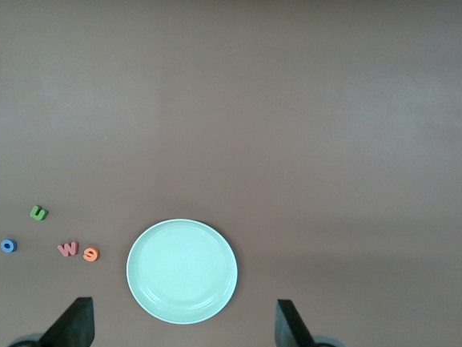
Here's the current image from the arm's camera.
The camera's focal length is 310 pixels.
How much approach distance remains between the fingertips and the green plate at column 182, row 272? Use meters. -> 0.394 meters
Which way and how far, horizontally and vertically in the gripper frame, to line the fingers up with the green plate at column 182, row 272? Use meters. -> Left by 0.032 meters, then down by 0.131 meters
